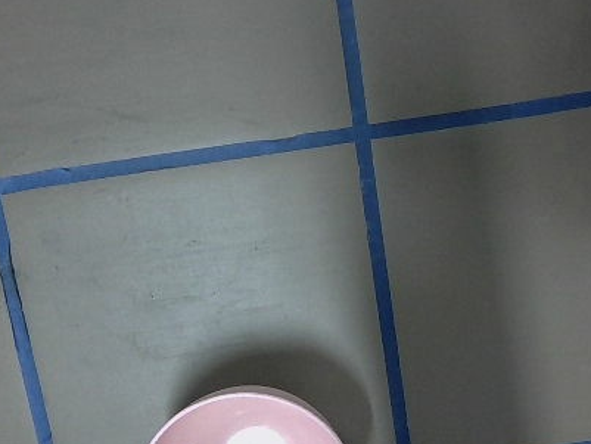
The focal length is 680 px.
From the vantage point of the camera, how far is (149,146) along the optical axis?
440 mm

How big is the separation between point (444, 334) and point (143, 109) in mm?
244

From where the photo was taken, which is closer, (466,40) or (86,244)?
(466,40)

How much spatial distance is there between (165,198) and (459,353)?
0.219m

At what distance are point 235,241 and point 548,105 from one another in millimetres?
220

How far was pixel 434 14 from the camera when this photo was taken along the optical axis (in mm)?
419

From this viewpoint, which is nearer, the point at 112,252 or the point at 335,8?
the point at 335,8

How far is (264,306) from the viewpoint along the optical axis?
0.455 metres

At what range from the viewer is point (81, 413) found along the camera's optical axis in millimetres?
472

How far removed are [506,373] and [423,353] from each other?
0.192 feet

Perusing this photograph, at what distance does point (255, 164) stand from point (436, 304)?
0.496ft

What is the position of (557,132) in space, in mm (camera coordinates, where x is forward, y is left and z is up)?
(427, -169, 58)

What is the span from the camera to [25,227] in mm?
452

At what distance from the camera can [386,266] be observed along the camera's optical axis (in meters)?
0.446

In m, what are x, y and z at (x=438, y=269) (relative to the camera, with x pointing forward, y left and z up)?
(0.445, -0.094, -0.031)

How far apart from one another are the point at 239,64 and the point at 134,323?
0.601 feet

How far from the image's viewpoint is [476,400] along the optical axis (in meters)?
0.459

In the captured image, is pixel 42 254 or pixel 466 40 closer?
pixel 466 40

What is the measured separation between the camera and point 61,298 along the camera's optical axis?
0.459 m

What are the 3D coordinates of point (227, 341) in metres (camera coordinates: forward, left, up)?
(0.460, 0.045, -0.080)

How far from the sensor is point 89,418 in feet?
1.551
